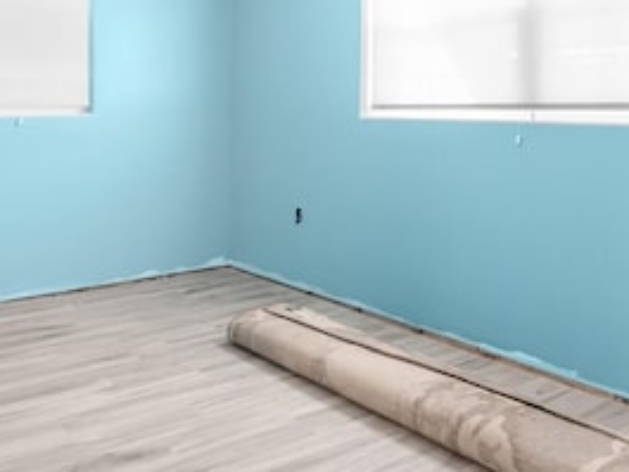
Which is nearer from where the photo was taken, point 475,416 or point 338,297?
point 475,416

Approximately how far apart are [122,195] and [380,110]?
1.94 meters

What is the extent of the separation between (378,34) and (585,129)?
151 centimetres

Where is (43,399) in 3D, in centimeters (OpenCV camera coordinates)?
(-120, 71, 307)

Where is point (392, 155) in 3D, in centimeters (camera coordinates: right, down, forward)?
(45, -50, 429)

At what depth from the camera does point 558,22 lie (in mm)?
3510

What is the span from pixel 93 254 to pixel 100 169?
0.60 meters

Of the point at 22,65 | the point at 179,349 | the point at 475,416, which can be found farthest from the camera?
the point at 22,65

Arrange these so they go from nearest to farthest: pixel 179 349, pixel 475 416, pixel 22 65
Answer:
pixel 475 416 < pixel 179 349 < pixel 22 65

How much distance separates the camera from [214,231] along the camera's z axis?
18.1ft

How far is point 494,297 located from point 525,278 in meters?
0.22

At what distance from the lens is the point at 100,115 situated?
187 inches

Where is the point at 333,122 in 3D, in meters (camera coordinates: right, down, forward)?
(0.11, -0.77, 4.63)

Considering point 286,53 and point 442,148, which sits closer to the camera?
point 442,148

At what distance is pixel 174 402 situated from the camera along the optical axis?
3116 millimetres

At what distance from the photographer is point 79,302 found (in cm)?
452

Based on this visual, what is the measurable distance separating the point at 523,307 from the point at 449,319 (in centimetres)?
47

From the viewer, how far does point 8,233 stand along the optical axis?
14.5ft

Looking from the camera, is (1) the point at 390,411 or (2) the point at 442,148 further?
(2) the point at 442,148

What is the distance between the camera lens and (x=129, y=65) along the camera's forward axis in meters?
4.84

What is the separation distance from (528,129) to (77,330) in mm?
2671

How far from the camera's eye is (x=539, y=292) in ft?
11.9

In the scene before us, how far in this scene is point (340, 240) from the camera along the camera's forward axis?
470 centimetres
